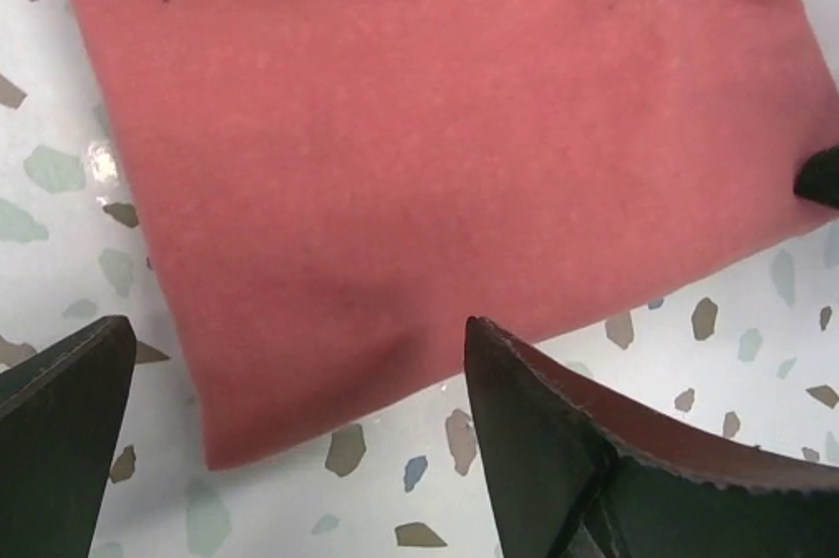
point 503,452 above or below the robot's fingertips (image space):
below
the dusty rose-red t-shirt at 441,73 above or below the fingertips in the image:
above
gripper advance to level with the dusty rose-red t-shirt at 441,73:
72 mm
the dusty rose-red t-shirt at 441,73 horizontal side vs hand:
right
